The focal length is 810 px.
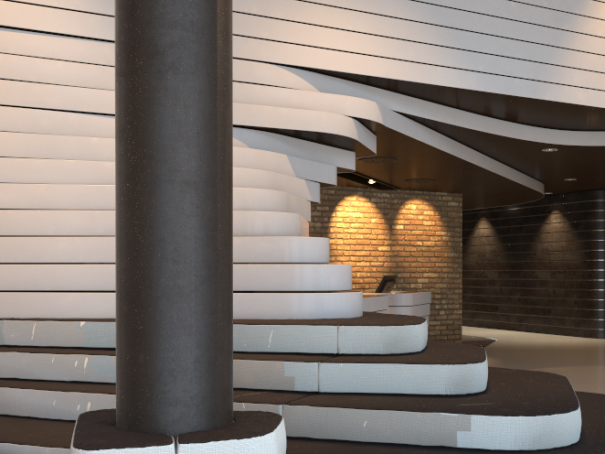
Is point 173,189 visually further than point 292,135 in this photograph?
No

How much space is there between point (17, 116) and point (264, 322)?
2.41m

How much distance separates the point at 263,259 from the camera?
206 inches

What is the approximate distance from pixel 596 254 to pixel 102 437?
13.3 meters

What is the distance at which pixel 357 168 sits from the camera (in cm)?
1039

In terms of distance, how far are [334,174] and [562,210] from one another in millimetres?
9108

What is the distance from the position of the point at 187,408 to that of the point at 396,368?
1891 millimetres

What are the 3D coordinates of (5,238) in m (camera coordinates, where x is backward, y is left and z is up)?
(-5.39, 1.93, -0.08)

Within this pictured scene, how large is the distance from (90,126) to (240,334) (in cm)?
218

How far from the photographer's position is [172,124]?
2.52 m

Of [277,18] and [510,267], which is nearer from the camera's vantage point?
[277,18]

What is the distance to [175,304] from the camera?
249 cm

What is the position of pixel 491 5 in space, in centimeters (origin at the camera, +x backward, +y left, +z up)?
(-760, -177, 206)

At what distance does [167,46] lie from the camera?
99.5 inches

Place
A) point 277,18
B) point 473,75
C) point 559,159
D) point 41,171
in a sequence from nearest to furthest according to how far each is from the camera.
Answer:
point 41,171 < point 277,18 < point 473,75 < point 559,159

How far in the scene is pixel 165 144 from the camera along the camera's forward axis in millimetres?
2513

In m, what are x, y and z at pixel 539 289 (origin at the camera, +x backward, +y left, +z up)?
(-15.57, -4.66, -1.23)

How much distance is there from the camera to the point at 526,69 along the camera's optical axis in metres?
7.75

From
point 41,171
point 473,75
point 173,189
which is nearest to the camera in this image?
point 173,189

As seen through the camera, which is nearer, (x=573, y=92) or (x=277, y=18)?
(x=277, y=18)

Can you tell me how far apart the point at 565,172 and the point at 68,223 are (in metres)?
8.63

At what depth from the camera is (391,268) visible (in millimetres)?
12856

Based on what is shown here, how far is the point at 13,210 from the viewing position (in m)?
5.45
